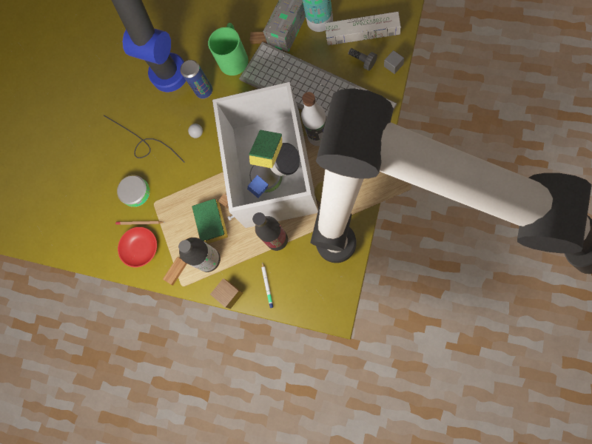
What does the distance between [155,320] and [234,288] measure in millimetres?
1069

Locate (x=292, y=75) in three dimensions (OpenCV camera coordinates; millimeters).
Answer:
(-9, -411, 1547)

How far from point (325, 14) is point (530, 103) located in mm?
1217

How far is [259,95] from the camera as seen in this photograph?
4.568 ft

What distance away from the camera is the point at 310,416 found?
7.069ft

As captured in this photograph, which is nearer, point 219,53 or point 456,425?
point 219,53

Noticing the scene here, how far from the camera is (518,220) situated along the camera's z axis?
0.705 m

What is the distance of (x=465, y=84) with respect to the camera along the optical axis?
93.95 inches

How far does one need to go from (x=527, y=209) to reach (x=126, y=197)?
1.121 metres

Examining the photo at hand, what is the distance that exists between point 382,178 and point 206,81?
1.830 ft

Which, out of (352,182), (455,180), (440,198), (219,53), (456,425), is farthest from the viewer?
(440,198)

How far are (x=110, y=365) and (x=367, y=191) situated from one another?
57.75 inches

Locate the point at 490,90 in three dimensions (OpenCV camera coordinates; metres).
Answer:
(0.835, -0.564, 2.364)

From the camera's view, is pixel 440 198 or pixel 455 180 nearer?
pixel 455 180

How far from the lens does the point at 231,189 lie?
1348mm

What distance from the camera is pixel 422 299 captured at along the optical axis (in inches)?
86.56

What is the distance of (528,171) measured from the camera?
225.9 centimetres

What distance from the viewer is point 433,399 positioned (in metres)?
2.105

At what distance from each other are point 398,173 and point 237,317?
1.714 metres

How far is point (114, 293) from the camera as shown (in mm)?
2390

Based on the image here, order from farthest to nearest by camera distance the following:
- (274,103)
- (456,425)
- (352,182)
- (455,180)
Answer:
1. (456,425)
2. (274,103)
3. (352,182)
4. (455,180)

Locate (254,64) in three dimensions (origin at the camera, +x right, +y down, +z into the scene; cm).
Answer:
(-12.0, -45.0, 157.3)

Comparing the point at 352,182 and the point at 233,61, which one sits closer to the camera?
the point at 352,182
